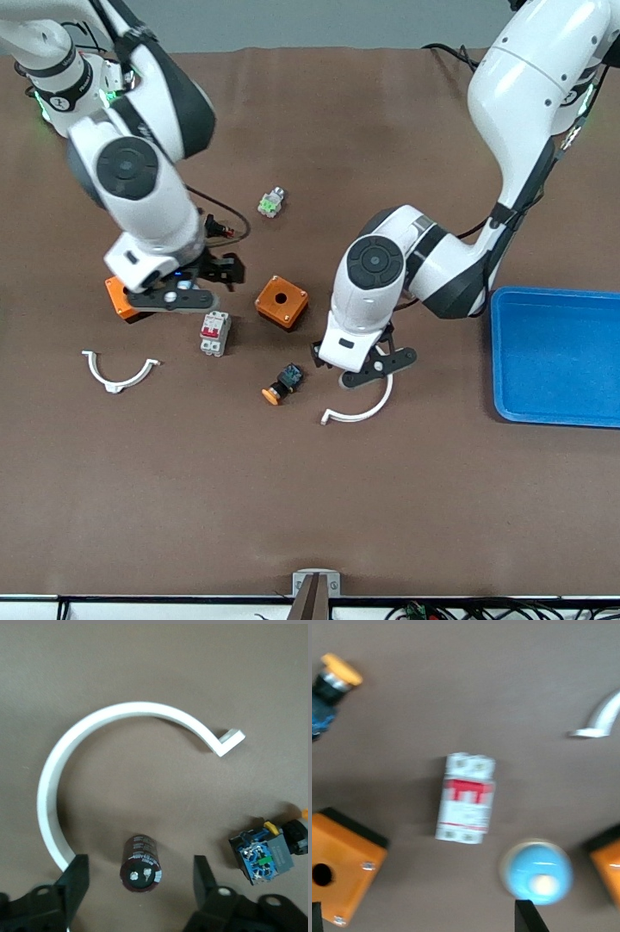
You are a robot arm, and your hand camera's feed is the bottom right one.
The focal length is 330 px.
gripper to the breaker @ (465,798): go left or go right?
right
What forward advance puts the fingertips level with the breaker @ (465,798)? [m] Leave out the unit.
0.105
